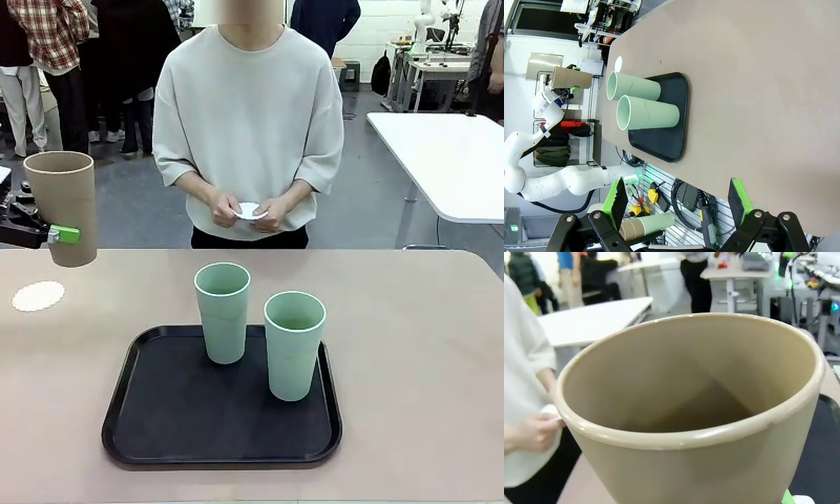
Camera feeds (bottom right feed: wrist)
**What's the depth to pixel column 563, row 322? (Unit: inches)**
56.0 in.

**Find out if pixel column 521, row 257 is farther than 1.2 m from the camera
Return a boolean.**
True

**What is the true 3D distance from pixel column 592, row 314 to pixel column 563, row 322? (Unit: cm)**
19.2 cm.

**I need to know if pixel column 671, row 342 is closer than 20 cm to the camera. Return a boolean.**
True

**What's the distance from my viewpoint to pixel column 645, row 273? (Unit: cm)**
375.3 cm.

